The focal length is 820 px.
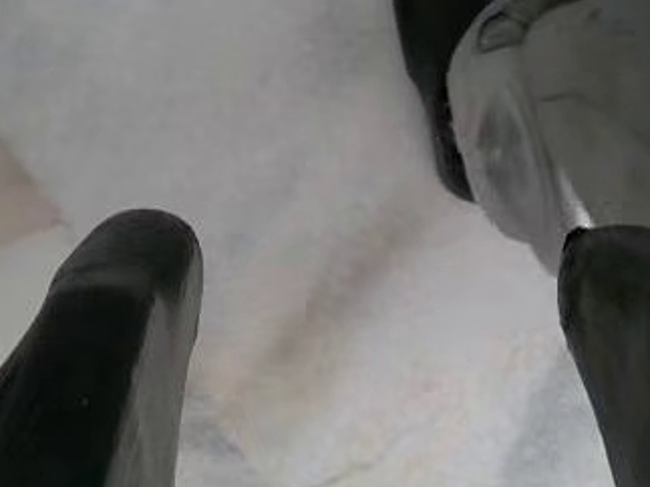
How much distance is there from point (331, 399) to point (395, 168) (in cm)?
20.1

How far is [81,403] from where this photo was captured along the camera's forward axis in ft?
0.21

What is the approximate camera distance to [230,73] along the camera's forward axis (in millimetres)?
599

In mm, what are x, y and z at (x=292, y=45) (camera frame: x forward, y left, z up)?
(593, 24, 146)

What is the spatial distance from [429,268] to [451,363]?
8.4 centimetres

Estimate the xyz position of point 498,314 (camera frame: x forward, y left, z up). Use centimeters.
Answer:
(66.0, -13.7, -5.7)

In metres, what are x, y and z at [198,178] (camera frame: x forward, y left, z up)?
(0.623, 0.098, 0.050)

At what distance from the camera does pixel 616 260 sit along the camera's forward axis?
0.09 meters

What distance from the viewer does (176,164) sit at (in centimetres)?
62.0

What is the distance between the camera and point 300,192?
62.7cm

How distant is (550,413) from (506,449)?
48 millimetres

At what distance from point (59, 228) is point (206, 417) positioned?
197 millimetres

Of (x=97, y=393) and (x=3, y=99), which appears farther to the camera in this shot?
(x=3, y=99)

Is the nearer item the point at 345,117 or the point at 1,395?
the point at 1,395

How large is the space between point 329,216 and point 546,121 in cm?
44.2

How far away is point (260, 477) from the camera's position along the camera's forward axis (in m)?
0.70

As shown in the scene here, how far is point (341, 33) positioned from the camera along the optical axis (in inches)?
23.21

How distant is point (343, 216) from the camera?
0.63 m

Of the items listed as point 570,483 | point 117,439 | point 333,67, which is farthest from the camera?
point 570,483

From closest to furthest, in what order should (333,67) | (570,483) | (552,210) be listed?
(552,210), (333,67), (570,483)

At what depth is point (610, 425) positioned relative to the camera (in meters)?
0.09

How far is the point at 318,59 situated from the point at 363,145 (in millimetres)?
74
